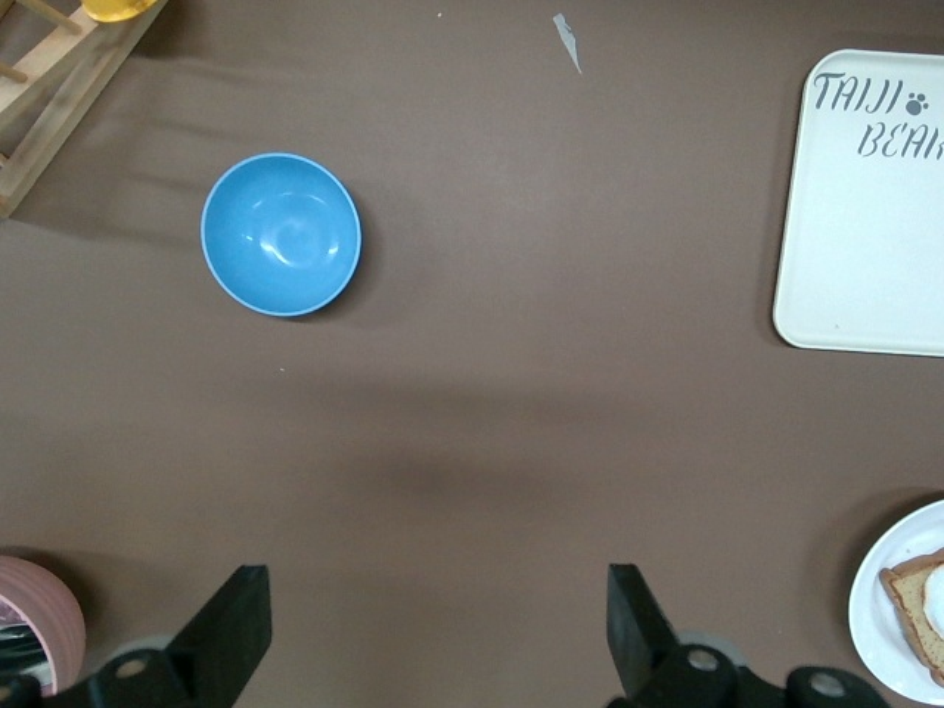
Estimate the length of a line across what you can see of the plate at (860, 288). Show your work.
Actual size ≈ 26.6 cm
Edge pixels: (857, 349), (875, 52)
Size in pixels = √((875 - 857)² + (349 - 52)²) = 298 px
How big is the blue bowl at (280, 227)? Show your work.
Actual size ≈ 13.5 cm
Edge pixels: (280, 154), (280, 316)
Size in pixels = 316 - 154 = 162 px
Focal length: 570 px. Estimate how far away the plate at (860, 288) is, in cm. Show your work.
Depth = focal length × actual size / size in pixels = 570 × 26.6 / 298 = 50.9 cm
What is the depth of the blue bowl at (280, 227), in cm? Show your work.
Depth = focal length × actual size / size in pixels = 570 × 13.5 / 162 = 47.5 cm
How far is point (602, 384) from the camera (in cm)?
54.9
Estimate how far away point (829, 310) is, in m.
0.537
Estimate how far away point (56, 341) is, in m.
0.541
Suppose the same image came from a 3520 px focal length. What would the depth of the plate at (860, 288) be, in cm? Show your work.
Depth = focal length × actual size / size in pixels = 3520 × 26.6 / 298 = 314.2 cm
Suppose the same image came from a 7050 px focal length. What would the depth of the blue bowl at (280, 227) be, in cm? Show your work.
Depth = focal length × actual size / size in pixels = 7050 × 13.5 / 162 = 587.5 cm
